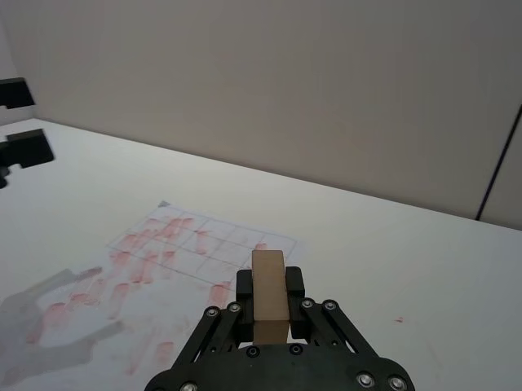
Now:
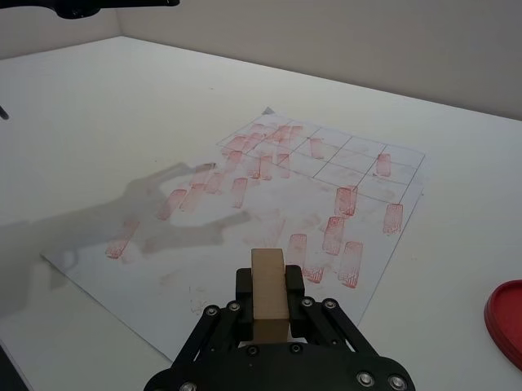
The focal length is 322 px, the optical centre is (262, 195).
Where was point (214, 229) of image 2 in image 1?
[85, 346]
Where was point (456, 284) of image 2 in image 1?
hidden
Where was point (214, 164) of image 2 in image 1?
[99, 269]
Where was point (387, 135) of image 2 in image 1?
[267, 223]
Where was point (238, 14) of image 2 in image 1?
[143, 105]
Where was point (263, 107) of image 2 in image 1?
[159, 200]
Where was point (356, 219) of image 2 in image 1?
hidden
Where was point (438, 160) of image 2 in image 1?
[307, 246]
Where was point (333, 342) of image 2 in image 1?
on the gripper
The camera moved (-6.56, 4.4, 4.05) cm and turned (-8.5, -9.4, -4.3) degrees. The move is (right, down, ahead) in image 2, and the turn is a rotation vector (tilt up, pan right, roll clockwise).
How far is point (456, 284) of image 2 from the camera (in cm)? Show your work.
Same point in image 1: hidden, so can't triangulate
Estimated depth ≈ 20.0 cm
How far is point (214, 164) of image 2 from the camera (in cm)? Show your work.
Same point in image 1: (99, 269)
Lens distortion: small
Corrected for the turn = (99, 269) rotated by (8.5, 9.4, 4.3) degrees = (160, 207)
Shift in x = 160 − 214 = -54 px
Pixels from centre = 160 − 262 = -102 px
Depth = (focal length × move right − pixels from centre × move ahead) ÷ shift = (322 × (-6.56) − (-102) × 4.05) ÷ (-54) = (-2112.32 − (-413.1)) ÷ (-54) = -1699.22 ÷ (-54) = 31.5 cm
